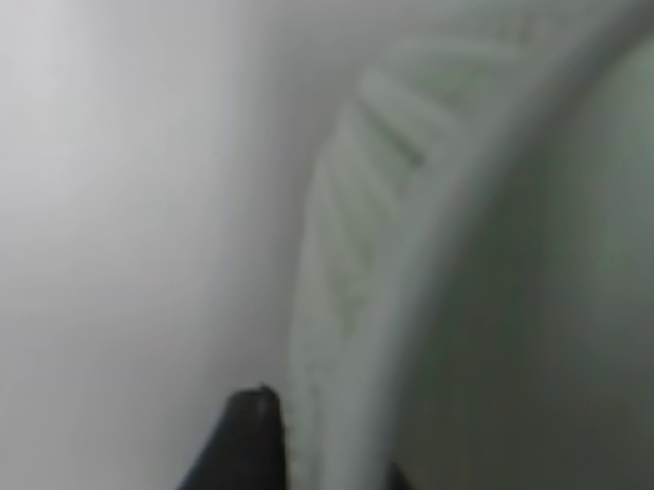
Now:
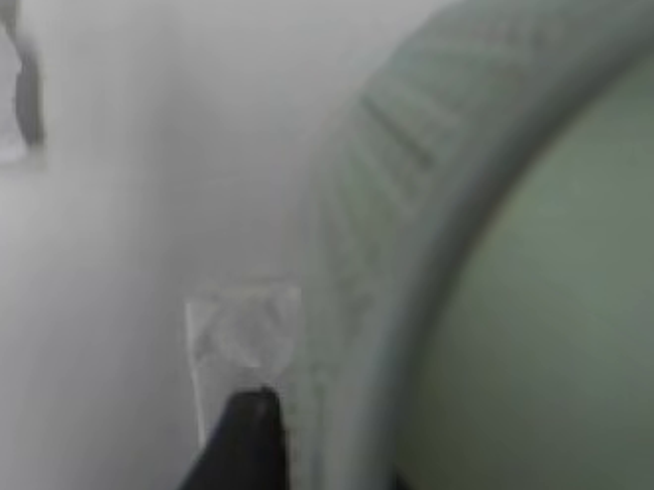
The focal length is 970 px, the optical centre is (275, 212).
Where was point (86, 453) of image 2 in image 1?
out of view
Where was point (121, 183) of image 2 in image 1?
out of view
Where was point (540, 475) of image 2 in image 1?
out of view
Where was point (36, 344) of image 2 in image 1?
out of view
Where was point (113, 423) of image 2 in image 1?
out of view
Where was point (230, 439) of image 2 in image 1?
on the gripper
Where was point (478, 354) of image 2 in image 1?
out of view
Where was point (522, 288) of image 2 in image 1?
out of view
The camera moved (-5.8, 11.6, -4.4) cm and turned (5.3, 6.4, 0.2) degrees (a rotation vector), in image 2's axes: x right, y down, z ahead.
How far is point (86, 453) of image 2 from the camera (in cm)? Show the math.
In image 1: out of view, so can't triangulate
Estimated depth ~ 20.3 cm
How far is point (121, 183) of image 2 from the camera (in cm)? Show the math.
In image 1: out of view, so can't triangulate
Estimated depth ~ 19.9 cm
